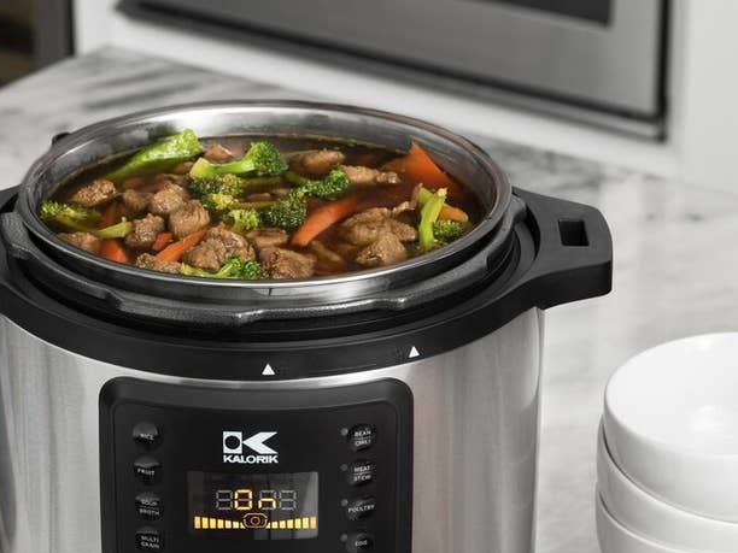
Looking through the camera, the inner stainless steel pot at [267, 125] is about 1.49 m away.
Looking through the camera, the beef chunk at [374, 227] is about 1.36 m away.
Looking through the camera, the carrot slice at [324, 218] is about 1.38 m away.
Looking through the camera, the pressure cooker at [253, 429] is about 1.28 m away.
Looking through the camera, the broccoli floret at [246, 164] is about 1.45 m away.
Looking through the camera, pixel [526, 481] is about 1.39 m away.
